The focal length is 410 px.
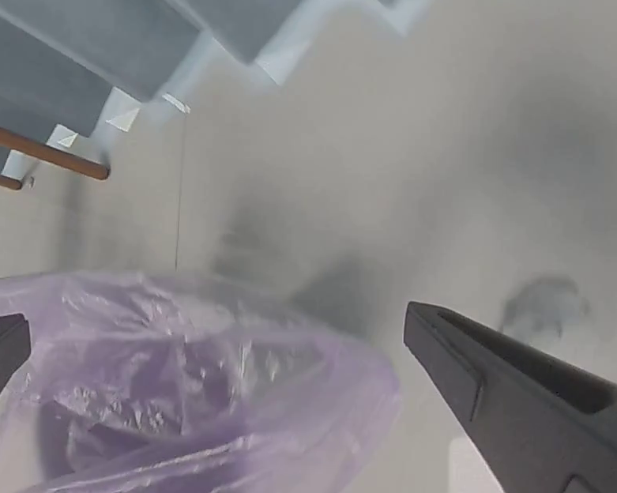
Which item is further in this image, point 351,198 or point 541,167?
point 351,198

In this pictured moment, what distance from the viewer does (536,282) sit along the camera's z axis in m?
0.39

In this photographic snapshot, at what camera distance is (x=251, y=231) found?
52.5cm

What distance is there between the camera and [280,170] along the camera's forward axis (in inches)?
20.37

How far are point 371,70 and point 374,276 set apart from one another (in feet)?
0.80

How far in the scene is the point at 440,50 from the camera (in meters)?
0.44

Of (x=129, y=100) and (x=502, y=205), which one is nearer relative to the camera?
(x=502, y=205)

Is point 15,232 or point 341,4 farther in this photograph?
point 15,232

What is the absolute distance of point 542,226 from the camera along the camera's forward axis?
0.39 metres

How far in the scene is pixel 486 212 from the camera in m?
0.41

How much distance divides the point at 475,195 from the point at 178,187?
0.40 m

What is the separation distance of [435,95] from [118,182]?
0.52 m

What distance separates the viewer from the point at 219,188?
1.823 feet

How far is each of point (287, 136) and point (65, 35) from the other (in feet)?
1.10

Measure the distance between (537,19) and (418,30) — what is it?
14.0cm

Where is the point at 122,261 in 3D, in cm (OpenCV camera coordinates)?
(-28.7, 3.5, 61.4)

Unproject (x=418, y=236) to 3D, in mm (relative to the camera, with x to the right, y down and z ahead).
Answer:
(115, -8, 438)

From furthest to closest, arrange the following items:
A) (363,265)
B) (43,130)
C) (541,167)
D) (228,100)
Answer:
(43,130) > (228,100) > (363,265) > (541,167)

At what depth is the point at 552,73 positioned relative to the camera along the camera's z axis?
38.5 cm

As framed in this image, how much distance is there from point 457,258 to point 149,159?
1.575 feet

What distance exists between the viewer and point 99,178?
2.166 ft

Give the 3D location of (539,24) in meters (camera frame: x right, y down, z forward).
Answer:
(0.268, -0.222, 0.389)

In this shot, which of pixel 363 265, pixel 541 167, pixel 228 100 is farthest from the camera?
pixel 228 100
